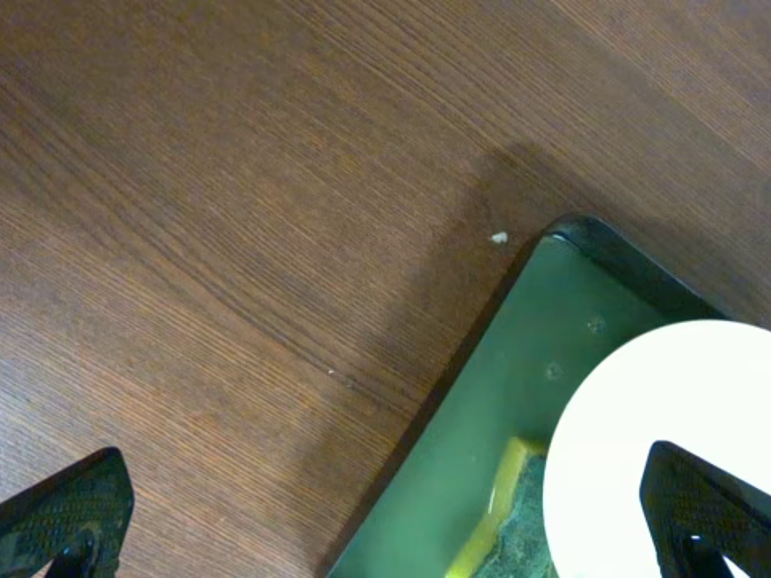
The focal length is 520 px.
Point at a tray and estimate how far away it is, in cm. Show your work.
Position in the image: (590, 296)
Endpoints: (355, 531), (649, 260)
Span in the image = √((649 − 355)² + (531 − 260)²) = 400 px
Real span ≈ 22.8 cm
Depth = focal length × real span ÷ span in the image = 520 × 22.8 ÷ 400 = 29.6 cm
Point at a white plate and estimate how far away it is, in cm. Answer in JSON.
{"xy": [712, 386], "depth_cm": 28.7}
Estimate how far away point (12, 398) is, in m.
0.27
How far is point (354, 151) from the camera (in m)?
0.30
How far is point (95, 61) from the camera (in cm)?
28.1
